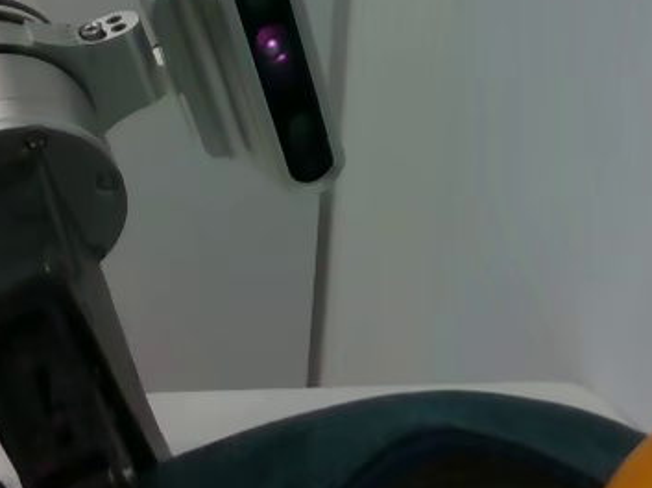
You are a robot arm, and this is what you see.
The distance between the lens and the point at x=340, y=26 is 1.3 m.
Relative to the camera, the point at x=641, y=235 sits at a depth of 0.7 m.
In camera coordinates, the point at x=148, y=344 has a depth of 1.5 m.
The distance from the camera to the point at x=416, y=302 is 1.1 m.
